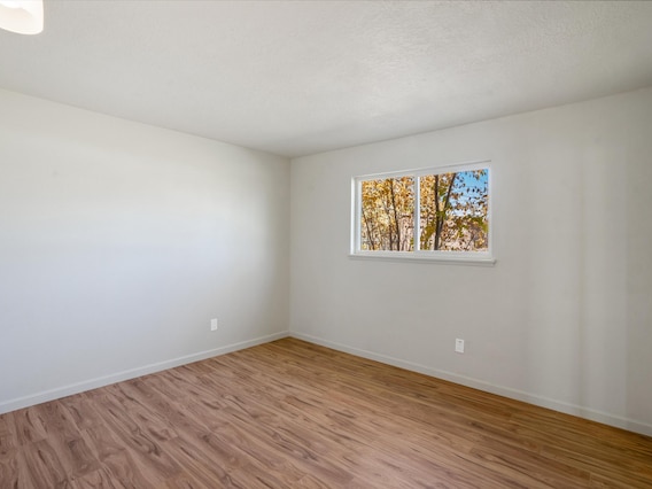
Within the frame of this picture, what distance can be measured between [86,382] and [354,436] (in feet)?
7.73

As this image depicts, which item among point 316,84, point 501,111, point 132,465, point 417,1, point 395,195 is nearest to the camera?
point 417,1

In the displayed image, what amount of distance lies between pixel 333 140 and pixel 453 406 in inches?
112

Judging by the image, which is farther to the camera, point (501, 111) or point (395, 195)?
point (395, 195)

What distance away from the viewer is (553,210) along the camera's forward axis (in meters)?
2.85

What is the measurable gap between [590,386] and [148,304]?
3857mm

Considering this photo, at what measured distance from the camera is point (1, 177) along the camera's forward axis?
101 inches

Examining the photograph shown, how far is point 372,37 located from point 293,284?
3.44 metres

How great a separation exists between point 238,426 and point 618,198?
10.5 feet

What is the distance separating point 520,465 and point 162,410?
251 centimetres

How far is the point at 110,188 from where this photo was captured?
3.14 meters

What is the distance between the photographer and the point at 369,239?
4160mm

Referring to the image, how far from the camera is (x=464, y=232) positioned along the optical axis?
3405 millimetres

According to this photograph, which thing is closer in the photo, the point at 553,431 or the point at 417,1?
the point at 417,1

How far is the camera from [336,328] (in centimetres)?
430

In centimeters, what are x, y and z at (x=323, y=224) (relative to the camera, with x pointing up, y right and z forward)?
(26, -4, 445)

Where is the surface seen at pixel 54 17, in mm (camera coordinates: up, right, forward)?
(1147, -1374, 1724)

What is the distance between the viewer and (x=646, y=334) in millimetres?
2490

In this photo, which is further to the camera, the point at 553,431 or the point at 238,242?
the point at 238,242

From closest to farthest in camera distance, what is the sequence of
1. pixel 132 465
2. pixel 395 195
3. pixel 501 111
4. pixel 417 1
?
pixel 417 1, pixel 132 465, pixel 501 111, pixel 395 195

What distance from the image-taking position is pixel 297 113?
9.98 ft

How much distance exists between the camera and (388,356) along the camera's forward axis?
3.83 metres

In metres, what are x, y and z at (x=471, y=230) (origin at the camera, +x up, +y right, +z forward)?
(0.14, 1.38, 3.36)
